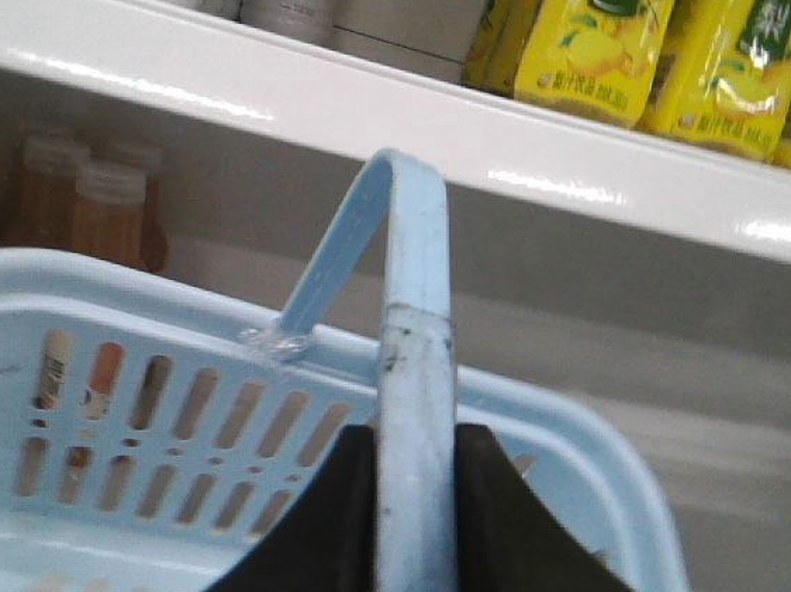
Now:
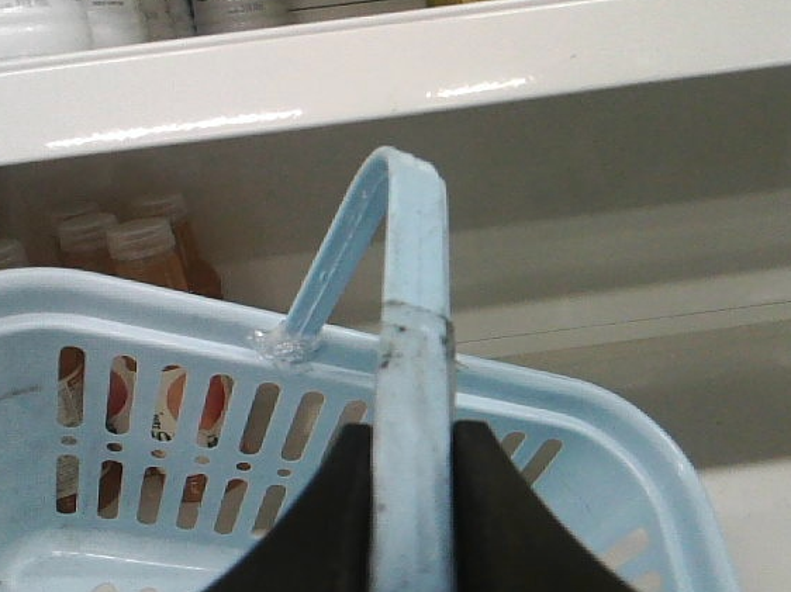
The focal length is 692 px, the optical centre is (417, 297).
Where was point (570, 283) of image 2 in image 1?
[493, 362]
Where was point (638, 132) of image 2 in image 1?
[599, 250]
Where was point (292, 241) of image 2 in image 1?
[249, 233]
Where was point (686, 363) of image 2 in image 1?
hidden
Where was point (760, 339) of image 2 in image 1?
hidden
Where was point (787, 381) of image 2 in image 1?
hidden
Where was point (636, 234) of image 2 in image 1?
[566, 338]
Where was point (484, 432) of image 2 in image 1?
on the gripper
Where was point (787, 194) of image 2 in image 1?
[703, 349]
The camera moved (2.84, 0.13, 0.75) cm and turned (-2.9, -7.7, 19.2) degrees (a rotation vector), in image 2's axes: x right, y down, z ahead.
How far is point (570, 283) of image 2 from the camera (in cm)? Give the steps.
Match in image 1: (493, 362)
Lens distortion: small
With the camera's turn undone = (493, 362) rotated by (2.9, 7.7, -19.2) degrees = (599, 284)
Shift in x = 599 - 570 = 29 px
Pixels from centre = 599 - 417 = 182 px
Depth = (focal length * move right - pixels from centre * move ahead) / shift = (692 * 2.84 - 182 * 0.75) / 29 = (1965.28 - 136.5) / 29 = 1828.78 / 29 = 63.1 cm
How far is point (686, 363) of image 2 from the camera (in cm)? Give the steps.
Match in image 1: hidden, so can't triangulate
Estimated depth ≈ 57.1 cm
